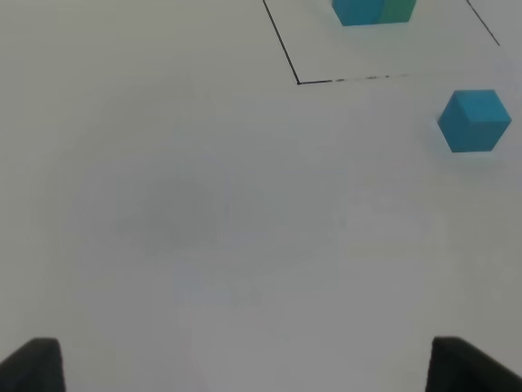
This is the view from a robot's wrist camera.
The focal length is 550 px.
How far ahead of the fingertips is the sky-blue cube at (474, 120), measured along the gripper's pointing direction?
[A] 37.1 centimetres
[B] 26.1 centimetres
A

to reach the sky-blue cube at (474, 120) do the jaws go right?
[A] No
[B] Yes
B

